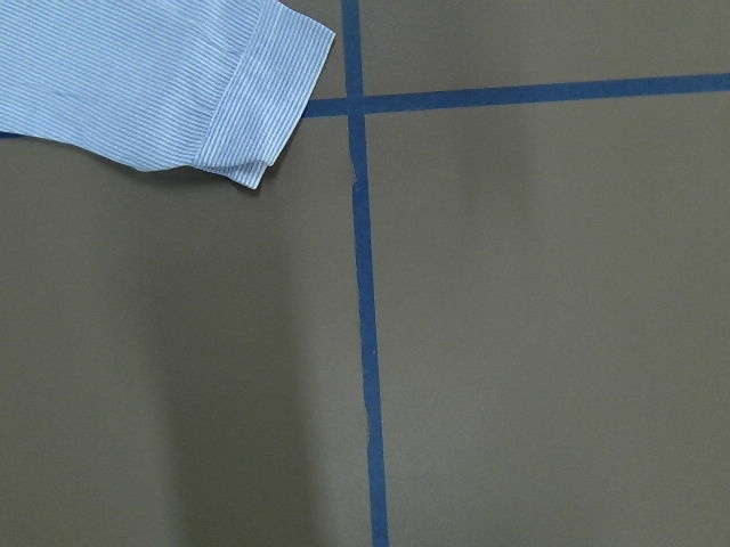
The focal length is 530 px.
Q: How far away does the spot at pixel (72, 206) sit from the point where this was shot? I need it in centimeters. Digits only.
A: 31
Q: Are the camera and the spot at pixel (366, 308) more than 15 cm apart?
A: Yep.
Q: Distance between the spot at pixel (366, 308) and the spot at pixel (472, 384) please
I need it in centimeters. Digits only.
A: 8
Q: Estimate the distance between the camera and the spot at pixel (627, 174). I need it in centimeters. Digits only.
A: 31
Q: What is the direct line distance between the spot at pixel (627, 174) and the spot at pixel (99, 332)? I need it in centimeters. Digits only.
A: 33
